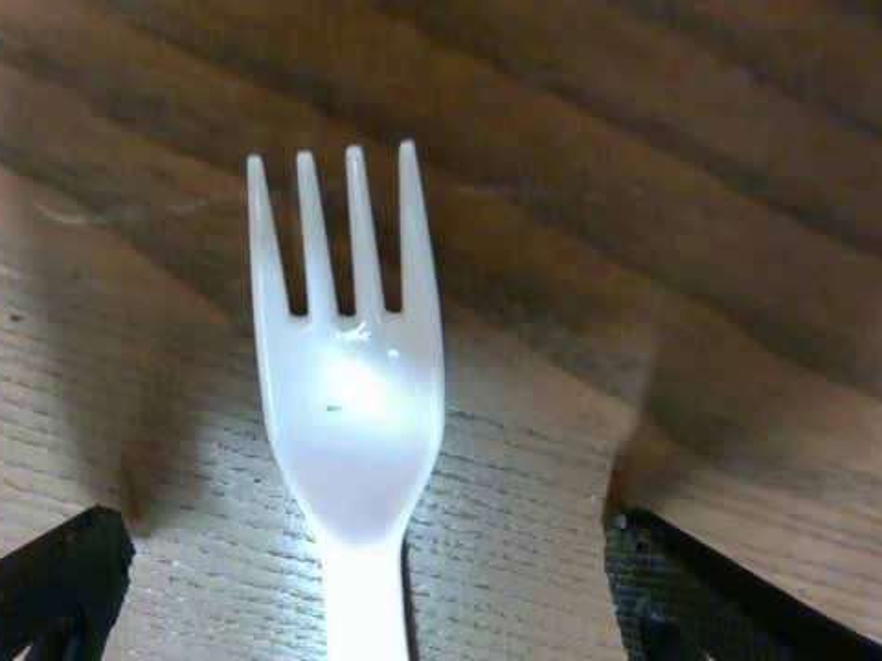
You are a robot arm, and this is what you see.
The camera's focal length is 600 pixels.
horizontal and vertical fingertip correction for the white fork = 1 mm to the left, 32 mm up.
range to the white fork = 81 mm.
